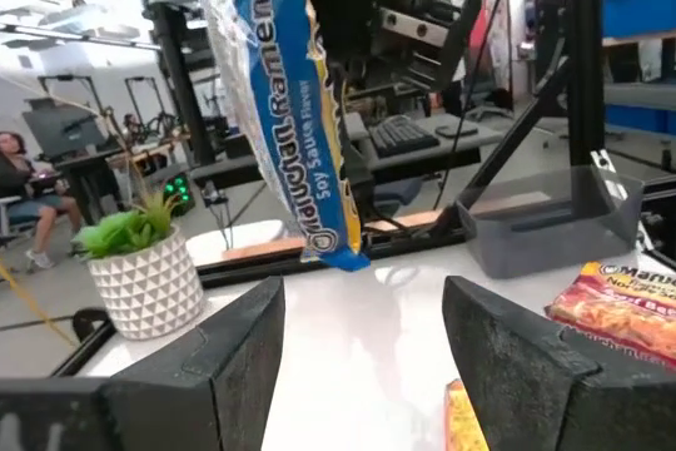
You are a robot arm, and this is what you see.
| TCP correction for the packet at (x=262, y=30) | Left: 3.4 cm, up: 7.2 cm. |
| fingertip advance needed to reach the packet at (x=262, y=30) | 5.3 cm. |
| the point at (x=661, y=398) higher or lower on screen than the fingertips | Lower. |
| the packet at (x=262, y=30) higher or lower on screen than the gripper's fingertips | Higher. |
